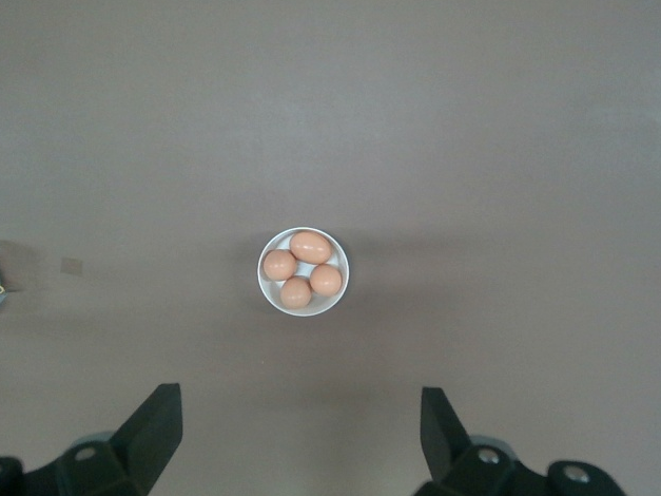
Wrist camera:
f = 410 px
depth diff the spot at <602, 422> - the spot at <250, 43>	9.2 cm.
range the spot at <163, 149> to the spot at <602, 422>	76.6 cm.
the spot at <169, 319> distance from lens	59.0 cm.
